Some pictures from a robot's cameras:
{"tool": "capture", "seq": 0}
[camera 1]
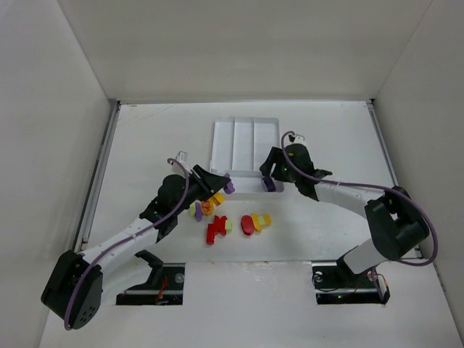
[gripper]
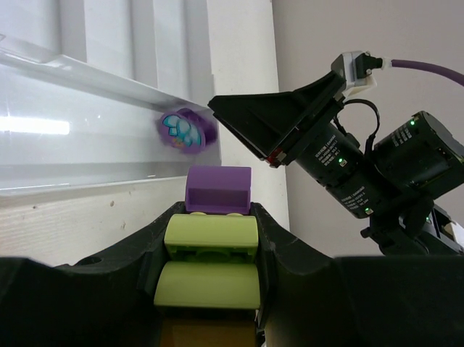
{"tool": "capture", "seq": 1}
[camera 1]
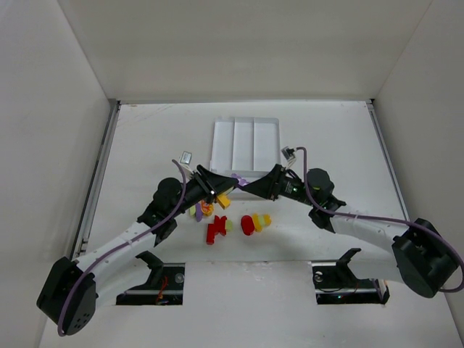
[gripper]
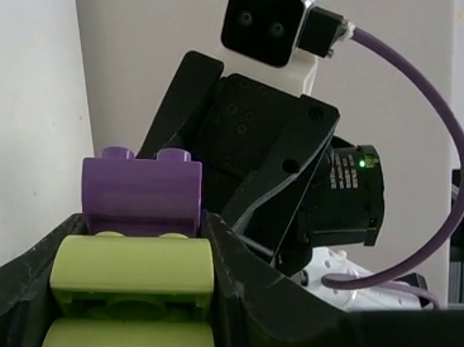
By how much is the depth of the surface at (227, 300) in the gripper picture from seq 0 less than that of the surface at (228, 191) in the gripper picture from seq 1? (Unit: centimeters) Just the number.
16.6

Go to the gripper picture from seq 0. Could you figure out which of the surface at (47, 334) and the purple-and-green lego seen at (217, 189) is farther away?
purple-and-green lego seen at (217, 189)

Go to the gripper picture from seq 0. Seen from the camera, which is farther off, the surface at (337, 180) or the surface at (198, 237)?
surface at (337, 180)

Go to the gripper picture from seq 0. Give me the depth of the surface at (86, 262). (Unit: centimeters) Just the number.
7.1

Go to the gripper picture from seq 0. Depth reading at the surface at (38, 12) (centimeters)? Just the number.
22.1

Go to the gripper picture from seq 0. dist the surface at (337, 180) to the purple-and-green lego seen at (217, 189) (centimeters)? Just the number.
18.7

